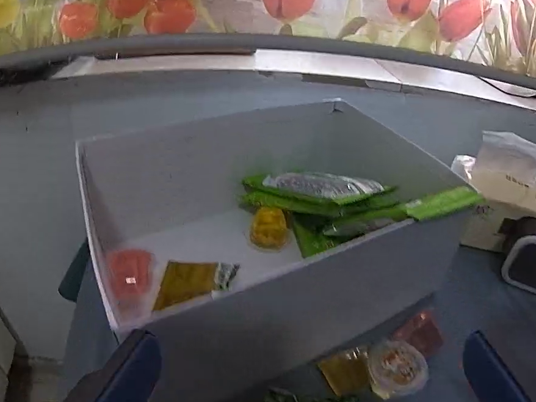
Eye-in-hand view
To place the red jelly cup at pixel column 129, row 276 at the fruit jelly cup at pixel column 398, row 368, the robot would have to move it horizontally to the right in the image.
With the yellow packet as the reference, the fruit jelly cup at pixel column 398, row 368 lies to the right in the picture.
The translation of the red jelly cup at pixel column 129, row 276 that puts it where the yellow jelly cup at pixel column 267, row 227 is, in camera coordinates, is 12cm to the right, 4cm up and 6cm forward.
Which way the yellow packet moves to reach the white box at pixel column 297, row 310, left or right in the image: right.
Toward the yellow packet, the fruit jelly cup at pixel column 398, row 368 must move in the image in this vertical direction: up.
